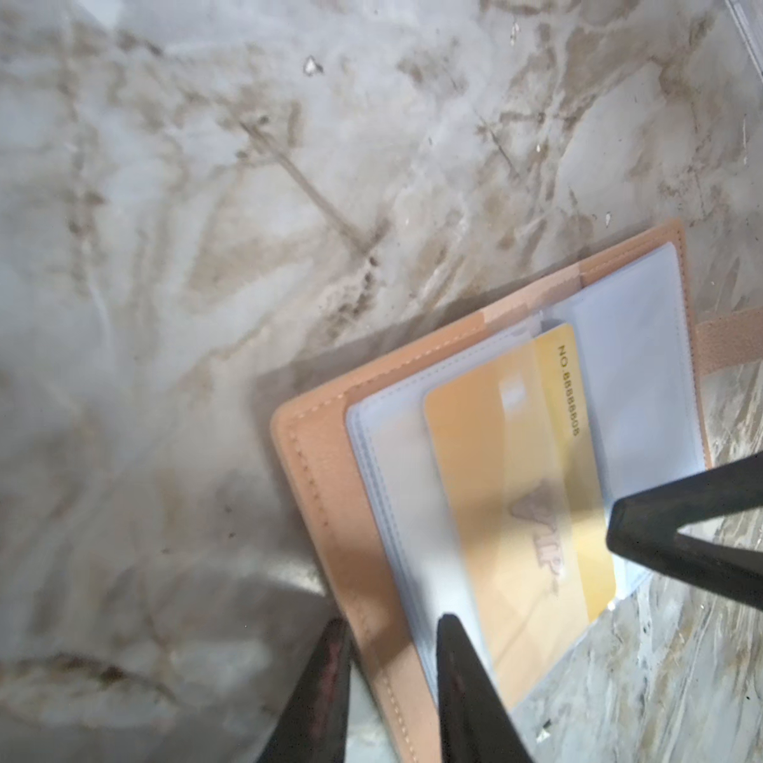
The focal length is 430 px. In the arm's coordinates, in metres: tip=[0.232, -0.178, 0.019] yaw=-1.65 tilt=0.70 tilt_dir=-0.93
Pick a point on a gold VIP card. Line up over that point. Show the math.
Gold VIP card: pixel (508, 422)
Where the gripper would land: (384, 632)
Offset right in the image: about 0.036 m
Offset up in the image: about 0.044 m
Image right, in the arm's axes = (cos(yaw), sin(yaw)) = (cos(-1.65), sin(-1.65)) = (-0.079, -0.997)
Image up, in the arm's axes = (-sin(yaw), cos(yaw)) = (0.997, -0.079)
Move = offset right * image right + offset up * image up = 0.036 * (-0.079, -0.997) + 0.044 * (0.997, -0.079) = (0.041, -0.039) m
Target = tip + move = (0.232, -0.178) + (0.041, -0.039) = (0.273, -0.217) m
Length of the move = sqrt(0.041^2 + (-0.039)^2) = 0.057 m
Lined up to begin with (within 0.02 m)? 0.057 >= 0.02, so no
